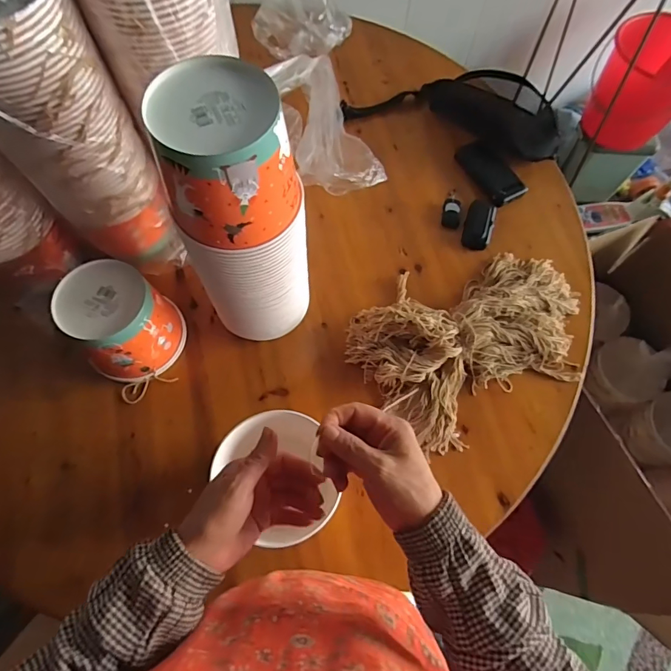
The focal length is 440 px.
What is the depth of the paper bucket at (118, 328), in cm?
69.1
